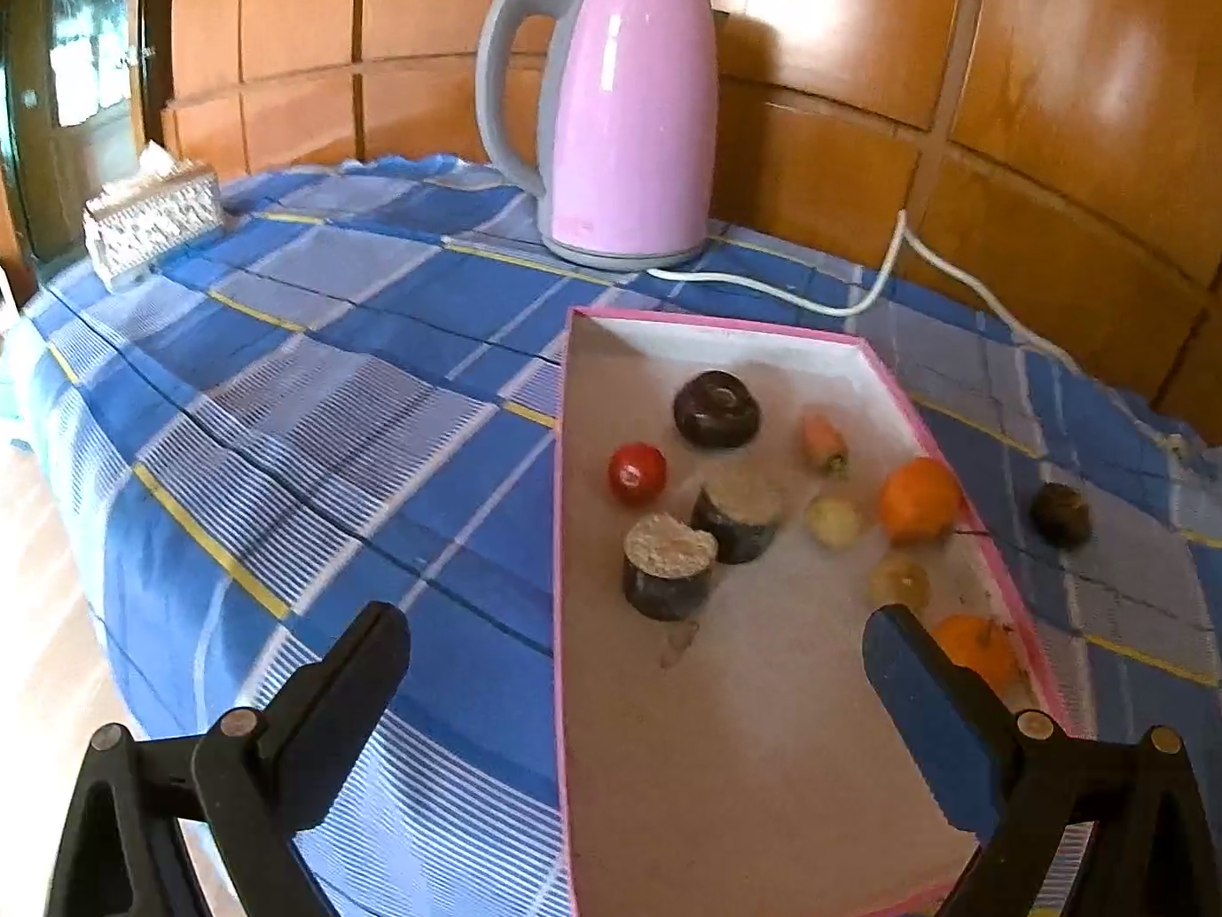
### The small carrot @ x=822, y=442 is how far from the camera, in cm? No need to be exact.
26

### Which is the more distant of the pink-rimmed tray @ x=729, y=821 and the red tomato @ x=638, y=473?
red tomato

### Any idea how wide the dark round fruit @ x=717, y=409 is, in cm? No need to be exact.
4

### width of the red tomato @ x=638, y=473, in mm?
25

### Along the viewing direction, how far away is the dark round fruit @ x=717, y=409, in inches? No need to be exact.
10

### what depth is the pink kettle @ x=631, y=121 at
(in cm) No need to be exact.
34

